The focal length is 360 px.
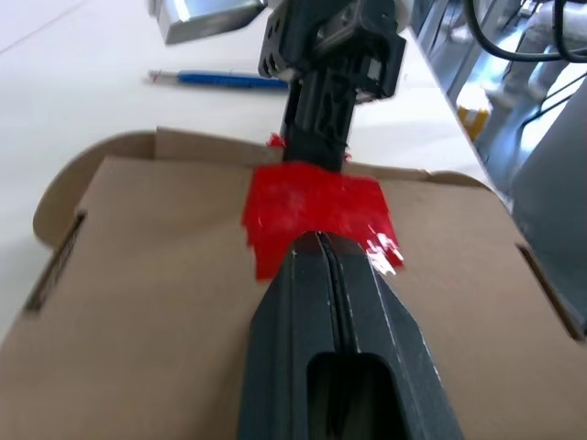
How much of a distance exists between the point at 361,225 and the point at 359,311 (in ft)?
0.18

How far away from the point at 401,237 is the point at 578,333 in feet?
0.19

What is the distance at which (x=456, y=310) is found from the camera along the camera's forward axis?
0.10 meters

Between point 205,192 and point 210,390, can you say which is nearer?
point 210,390

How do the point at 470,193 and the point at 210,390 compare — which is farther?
the point at 470,193

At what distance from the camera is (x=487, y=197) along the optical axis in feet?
0.47

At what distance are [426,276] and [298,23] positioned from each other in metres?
0.11

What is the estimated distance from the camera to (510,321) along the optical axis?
104 millimetres

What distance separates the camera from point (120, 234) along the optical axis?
0.345ft

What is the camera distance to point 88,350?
0.08 m

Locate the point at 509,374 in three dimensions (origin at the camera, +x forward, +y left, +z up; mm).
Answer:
(92, -56, -40)

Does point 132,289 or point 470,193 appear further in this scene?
point 470,193

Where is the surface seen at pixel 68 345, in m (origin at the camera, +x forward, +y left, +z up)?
(0.081, 0.051, -0.028)

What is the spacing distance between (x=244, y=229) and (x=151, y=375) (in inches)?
1.88

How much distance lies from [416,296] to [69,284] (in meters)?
0.10

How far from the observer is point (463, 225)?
12.7 centimetres

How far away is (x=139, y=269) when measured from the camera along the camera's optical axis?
0.10m

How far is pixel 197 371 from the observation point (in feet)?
0.26

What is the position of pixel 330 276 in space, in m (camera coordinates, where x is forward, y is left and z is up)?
(0.072, -0.007, -0.011)

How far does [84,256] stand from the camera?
0.321 ft
